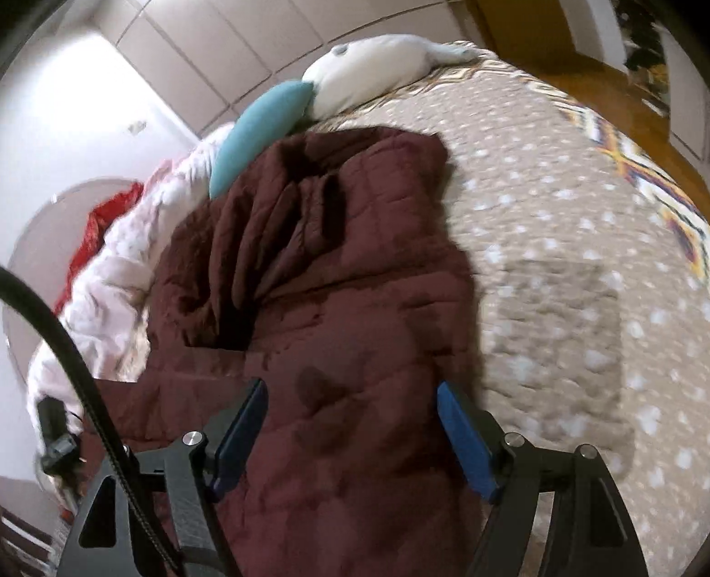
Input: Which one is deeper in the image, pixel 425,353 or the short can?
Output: not found
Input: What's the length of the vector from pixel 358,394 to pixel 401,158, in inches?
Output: 8
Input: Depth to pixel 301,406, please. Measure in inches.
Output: 6
